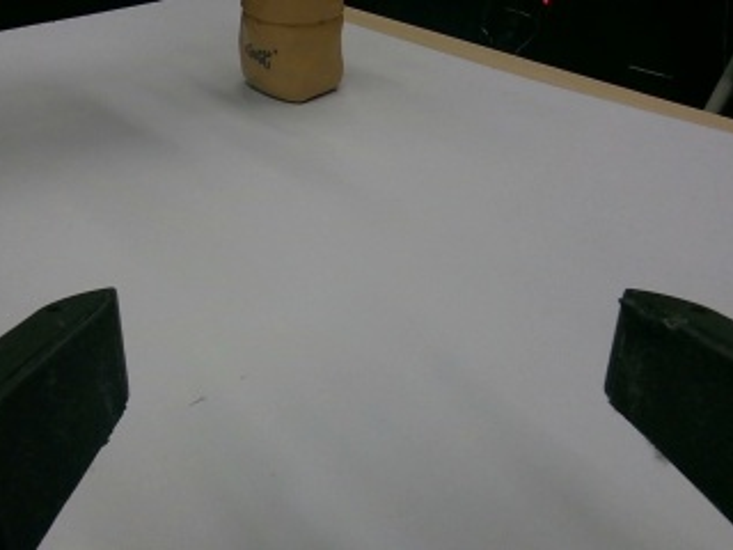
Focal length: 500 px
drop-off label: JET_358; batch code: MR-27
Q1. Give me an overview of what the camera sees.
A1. Two dark gripper jaws reach in from the lower left and right over a mostly bare, pale surface. A tan object with dark markings stands near the far side, with its top cut off by the frame. Beyond the surface the background is very dark, with a small red light at the upper right.

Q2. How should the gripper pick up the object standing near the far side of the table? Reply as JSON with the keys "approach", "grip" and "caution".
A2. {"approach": "move forward with the jaws open, one on each side of the object", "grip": "close gently on its sides", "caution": "its top is out of view, so check its height and whether it is open before lifting or tilting it"}

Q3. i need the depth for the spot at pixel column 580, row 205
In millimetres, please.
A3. 291

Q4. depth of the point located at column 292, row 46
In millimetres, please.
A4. 352

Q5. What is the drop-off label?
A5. The drop-off label is JET_358.

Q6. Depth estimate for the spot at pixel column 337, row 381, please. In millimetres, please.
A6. 193

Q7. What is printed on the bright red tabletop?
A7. The tabletop is white or pale grey rather than red, and no printing can be seen on it.

